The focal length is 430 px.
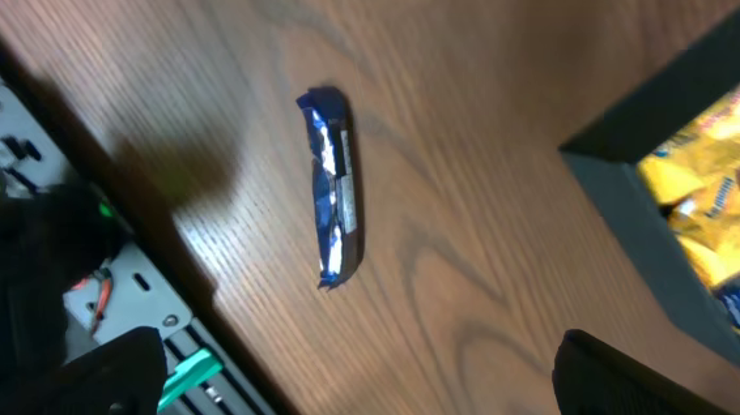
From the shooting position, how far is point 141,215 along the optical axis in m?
0.311

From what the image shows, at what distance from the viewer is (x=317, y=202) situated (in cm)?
30.8

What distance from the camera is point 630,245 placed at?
0.344 meters

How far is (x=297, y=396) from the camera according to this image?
36.3 centimetres

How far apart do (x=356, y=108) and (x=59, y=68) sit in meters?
0.207

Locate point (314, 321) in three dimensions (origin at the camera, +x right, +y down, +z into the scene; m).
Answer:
(-0.046, 0.094, 0.348)

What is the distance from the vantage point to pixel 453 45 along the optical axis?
30.6 cm

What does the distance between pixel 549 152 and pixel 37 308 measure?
13.38 inches

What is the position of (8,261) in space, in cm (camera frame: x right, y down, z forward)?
(-15.6, 2.3, 17.6)

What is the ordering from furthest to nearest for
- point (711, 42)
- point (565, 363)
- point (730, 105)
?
point (711, 42) → point (730, 105) → point (565, 363)

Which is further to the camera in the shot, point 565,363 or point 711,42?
point 711,42

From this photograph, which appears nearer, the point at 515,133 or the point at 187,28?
the point at 187,28

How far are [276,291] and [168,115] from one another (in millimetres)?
156

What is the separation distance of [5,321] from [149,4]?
0.699 ft

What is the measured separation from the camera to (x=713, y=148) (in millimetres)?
284

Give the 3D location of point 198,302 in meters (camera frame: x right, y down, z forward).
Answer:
(-0.137, 0.075, 0.333)

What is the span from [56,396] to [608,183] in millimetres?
323

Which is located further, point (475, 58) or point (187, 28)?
point (475, 58)

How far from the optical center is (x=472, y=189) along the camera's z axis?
335 mm

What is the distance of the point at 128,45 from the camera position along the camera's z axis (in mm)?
283

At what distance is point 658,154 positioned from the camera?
0.290 metres

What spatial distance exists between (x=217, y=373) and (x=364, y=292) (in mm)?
131

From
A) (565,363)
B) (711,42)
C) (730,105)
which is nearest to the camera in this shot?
(565,363)
